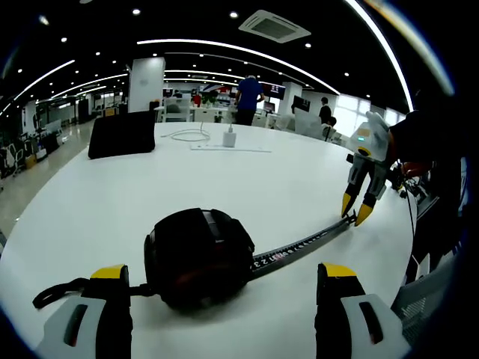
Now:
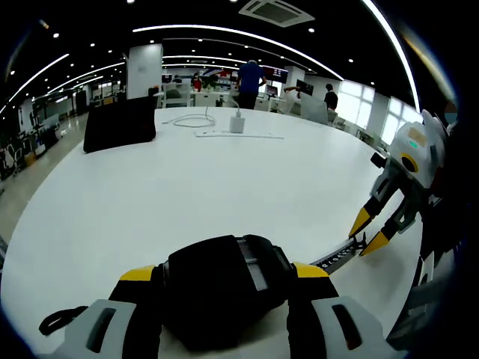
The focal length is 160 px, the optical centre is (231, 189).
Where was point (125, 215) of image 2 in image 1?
[123, 211]
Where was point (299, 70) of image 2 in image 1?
[297, 86]
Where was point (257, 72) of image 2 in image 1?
[256, 88]
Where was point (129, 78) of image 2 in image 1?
[131, 90]
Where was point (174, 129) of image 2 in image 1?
[172, 142]
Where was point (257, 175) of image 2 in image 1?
[242, 183]
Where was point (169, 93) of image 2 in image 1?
[169, 107]
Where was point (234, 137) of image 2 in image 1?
[226, 151]
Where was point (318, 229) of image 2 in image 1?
[295, 230]
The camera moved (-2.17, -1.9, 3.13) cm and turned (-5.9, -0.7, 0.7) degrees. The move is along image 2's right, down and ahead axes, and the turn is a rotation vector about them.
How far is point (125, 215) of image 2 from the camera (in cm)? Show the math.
Match in image 1: (123, 211)
Lens distortion: too large to triangulate
Depth ≈ 17.3 cm
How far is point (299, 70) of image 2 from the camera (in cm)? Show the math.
Match in image 1: (297, 86)
Lens distortion: too large to triangulate
Depth ≈ 442.8 cm
